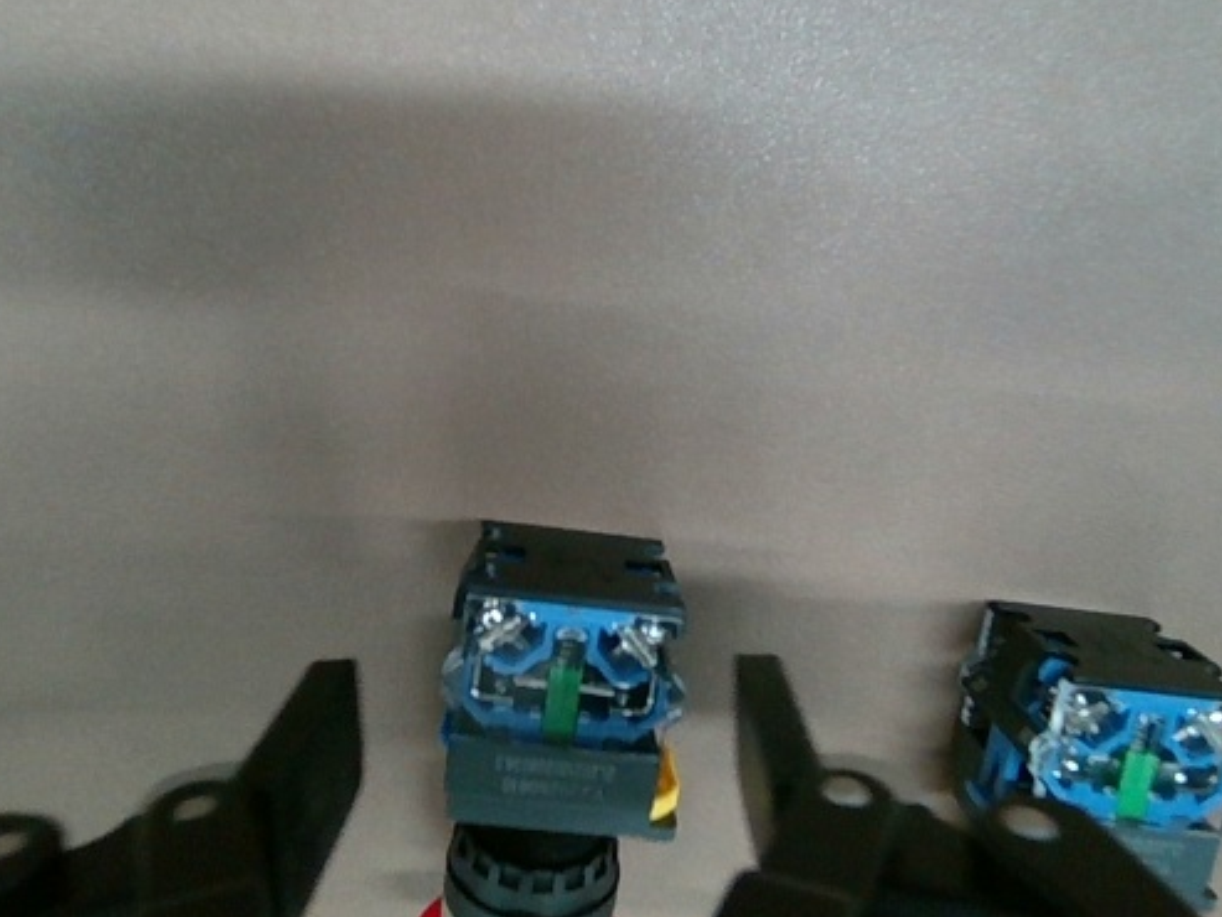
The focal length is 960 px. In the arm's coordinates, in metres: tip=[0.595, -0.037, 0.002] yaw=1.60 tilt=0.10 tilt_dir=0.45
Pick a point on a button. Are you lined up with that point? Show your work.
Button: at (556, 702)
Spot straight below the gripper: (545, 697)
Error right in the image ≈ 0.002 m
Error up in the image ≈ 0.013 m
Image right, in the arm's axes = (cos(yaw), sin(yaw)) = (cos(1.60), sin(1.60)) = (-0.029, 1.000)
Image up, in the arm's axes = (-sin(yaw), cos(yaw)) = (-1.000, -0.029)
Move = error right · image right + error up · image up = 0.002 · (-0.029, 1.000) + 0.013 · (-1.000, -0.029) = (-0.013, 0.002) m
Goal = tip + move = (0.595, -0.037) + (-0.013, 0.002) = (0.582, -0.035) m
Length of the move = √((-0.013)² + 0.002²) = 0.013 m
Lined up (within 0.02 m)? 0.013 < 0.02, so yes
